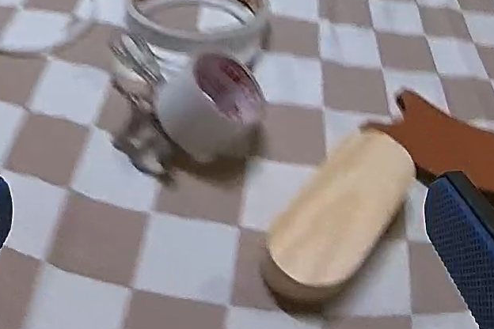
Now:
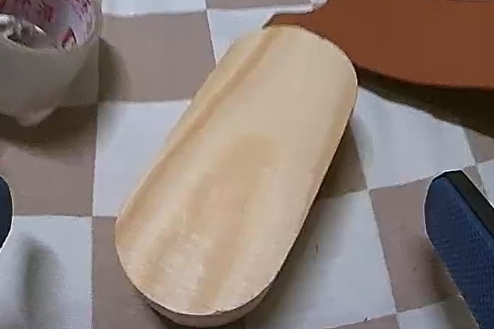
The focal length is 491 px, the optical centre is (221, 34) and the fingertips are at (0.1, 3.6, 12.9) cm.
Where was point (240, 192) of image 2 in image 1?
[341, 221]
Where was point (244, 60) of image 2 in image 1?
[350, 149]
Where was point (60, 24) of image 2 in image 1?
[227, 98]
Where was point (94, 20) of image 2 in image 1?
[258, 103]
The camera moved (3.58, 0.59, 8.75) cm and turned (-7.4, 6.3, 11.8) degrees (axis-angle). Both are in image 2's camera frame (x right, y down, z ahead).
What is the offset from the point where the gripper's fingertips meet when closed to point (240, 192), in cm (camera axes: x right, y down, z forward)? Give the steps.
Match in image 1: (341, 221)
Lens distortion: too large to triangulate
Depth by eye ≈ 11.0 cm
Right of the camera ≈ 0.4 cm
Down from the camera ≈ 3.7 cm
From the fingertips = (right, down, depth) - fingertips = (0.4, 3.7, 11.0) - (0.1, 3.6, 12.9) = (0.3, 0.1, -1.9) cm
Is that point where the fingertips would close? yes
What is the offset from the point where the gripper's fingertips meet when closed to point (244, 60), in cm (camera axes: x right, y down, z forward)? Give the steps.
Match in image 1: (350, 149)
Lens distortion: too large to triangulate
Depth by eye ≈ 13.7 cm
Right of the camera = (x - centre x) * depth / focal length = (244 - 221) * 13.7 / 491 = 0.6 cm
Down from the camera = (y - centre y) * depth / focal length = (60 - 34) * 13.7 / 491 = 0.7 cm
From the fingertips = (right, down, depth) - fingertips = (0.6, 0.7, 13.7) - (0.1, 3.6, 12.9) = (0.5, -2.9, 0.8) cm
Is that point where the fingertips would close? no
